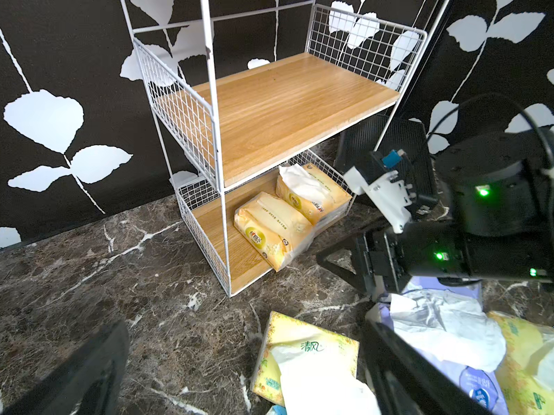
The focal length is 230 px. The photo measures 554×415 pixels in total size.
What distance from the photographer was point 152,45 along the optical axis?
34.5 centimetres

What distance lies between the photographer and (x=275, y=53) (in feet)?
1.559

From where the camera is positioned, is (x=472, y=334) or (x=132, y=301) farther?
(x=132, y=301)

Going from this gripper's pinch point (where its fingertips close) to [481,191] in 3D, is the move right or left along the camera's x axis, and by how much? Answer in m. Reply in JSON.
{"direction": "right", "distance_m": 0.160}

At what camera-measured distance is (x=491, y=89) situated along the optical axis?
630 mm

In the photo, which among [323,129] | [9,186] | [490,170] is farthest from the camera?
[9,186]

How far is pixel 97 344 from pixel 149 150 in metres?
0.459

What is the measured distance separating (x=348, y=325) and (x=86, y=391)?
0.389 m

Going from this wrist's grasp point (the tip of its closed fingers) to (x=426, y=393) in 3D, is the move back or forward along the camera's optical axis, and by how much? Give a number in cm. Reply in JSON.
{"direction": "back", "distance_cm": 2.7}

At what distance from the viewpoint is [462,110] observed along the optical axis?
693 mm

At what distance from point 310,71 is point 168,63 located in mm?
239

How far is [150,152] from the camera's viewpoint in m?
0.457

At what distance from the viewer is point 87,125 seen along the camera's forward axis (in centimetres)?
36.0

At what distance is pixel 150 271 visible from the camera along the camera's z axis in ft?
1.311

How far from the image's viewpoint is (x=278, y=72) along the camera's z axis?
373 mm

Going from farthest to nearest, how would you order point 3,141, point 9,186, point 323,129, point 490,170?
point 9,186, point 3,141, point 323,129, point 490,170

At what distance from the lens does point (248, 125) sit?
0.273 meters

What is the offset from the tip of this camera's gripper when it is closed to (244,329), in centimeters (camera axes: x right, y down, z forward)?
(-4.1, 13.1, 27.2)

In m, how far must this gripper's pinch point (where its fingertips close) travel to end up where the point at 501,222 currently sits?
0.210

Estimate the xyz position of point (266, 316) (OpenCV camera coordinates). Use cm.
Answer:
(-2.0, 16.6, 38.3)

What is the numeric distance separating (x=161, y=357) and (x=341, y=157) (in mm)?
502

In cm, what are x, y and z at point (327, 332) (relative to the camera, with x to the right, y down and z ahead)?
(6.6, 15.8, 33.0)

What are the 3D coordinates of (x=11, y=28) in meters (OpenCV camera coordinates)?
(-0.331, -0.210, 0.247)

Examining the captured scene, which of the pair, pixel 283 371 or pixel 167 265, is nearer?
pixel 283 371

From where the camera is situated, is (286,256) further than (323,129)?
Yes

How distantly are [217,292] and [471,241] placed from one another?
338 millimetres

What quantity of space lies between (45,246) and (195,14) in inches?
18.91
